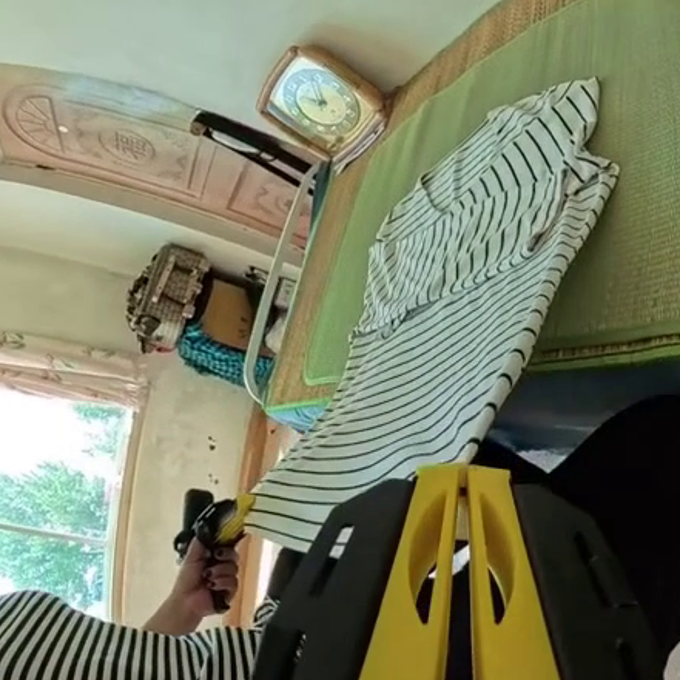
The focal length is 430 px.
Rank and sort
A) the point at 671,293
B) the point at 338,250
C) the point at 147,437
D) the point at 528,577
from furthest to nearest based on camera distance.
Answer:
the point at 147,437 → the point at 338,250 → the point at 671,293 → the point at 528,577

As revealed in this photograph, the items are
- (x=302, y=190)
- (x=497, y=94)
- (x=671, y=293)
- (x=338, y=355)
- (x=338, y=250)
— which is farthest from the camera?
(x=302, y=190)

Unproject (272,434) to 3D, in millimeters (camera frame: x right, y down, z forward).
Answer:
(-534, 690, 3296)

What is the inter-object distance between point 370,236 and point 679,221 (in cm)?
74.5

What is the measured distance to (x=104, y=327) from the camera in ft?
10.016

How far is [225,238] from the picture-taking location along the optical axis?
2502mm

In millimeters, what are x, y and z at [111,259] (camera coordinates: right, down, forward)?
(-1612, -641, 2979)

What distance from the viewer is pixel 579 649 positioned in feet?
0.162

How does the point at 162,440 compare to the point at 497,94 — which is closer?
the point at 497,94

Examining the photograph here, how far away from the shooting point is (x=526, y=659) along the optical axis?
5.1cm

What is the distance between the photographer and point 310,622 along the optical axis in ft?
0.217

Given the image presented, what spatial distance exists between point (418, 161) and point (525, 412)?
0.640 meters

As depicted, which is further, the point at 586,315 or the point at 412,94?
the point at 412,94

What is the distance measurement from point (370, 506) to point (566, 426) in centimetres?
48.5

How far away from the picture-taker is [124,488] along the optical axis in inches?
114.57

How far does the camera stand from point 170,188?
7.379 ft

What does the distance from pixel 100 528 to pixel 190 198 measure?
7.657 ft

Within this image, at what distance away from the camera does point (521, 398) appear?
0.476 m

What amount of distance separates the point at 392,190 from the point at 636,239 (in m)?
0.709

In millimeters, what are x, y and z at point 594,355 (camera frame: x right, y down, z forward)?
(225, 3, 346)

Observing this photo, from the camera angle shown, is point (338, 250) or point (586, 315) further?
point (338, 250)

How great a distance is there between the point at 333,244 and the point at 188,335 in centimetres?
172.9

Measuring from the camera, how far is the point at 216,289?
2778 mm
